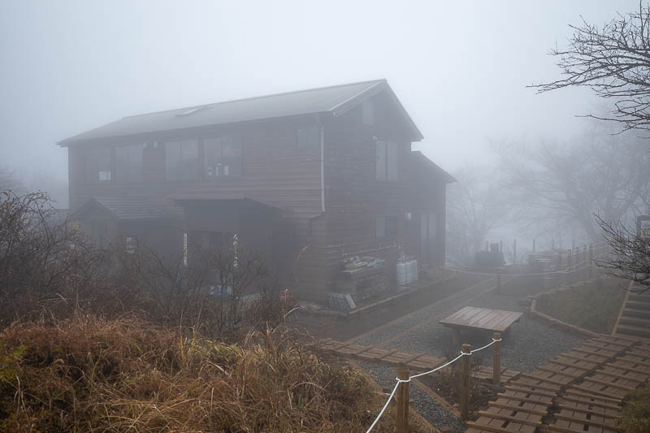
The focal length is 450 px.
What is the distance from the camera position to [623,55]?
19.4 feet

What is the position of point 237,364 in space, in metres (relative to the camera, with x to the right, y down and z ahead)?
(-0.95, 1.61, 4.91)

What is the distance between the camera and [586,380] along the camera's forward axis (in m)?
7.29

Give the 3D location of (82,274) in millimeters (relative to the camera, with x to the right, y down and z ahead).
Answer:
(-4323, 1043, 8047)

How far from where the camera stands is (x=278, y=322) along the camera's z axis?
26.0 ft

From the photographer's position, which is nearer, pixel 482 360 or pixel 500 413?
pixel 500 413

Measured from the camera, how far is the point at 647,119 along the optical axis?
5.51m

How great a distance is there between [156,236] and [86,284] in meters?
10.5

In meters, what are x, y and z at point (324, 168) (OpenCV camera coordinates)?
(-0.01, -1.55, 14.59)

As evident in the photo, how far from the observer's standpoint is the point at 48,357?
459 centimetres

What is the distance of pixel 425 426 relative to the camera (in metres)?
5.62

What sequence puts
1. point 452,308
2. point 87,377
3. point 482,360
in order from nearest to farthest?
1. point 87,377
2. point 482,360
3. point 452,308

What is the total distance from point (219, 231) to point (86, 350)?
34.7 ft

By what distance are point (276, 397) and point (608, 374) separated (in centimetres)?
610

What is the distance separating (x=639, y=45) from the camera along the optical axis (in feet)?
20.6

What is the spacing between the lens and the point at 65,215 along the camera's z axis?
2119 centimetres

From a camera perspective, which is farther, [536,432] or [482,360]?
[482,360]

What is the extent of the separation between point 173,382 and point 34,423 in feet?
4.27

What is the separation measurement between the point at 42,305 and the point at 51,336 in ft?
7.86

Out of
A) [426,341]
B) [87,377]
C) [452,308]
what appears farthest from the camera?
[452,308]

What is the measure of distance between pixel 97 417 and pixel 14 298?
4538 millimetres

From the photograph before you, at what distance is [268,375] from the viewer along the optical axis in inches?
192

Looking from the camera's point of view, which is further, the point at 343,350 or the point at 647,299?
the point at 647,299
